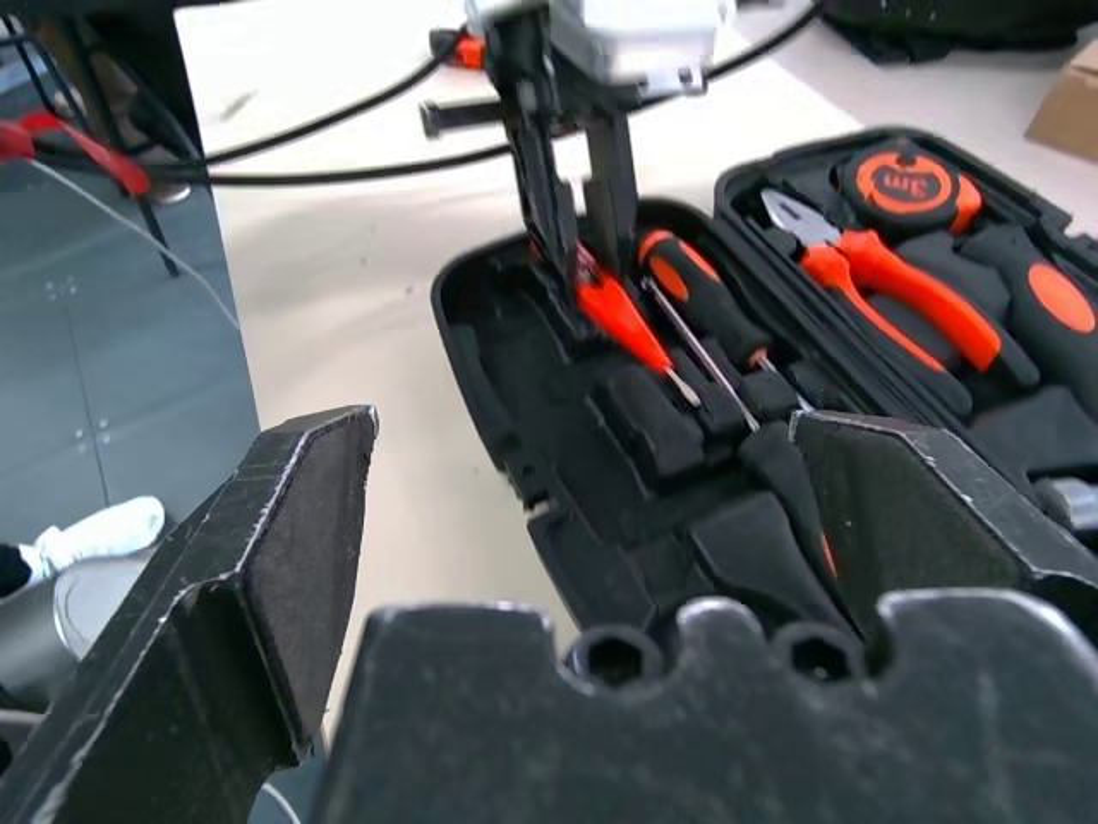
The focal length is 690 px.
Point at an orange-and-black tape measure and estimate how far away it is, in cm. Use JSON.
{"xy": [901, 189], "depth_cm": 33.3}
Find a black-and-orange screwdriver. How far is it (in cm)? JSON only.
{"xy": [680, 270], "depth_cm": 30.8}
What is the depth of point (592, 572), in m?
0.222
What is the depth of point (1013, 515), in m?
0.064
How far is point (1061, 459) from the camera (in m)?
0.244
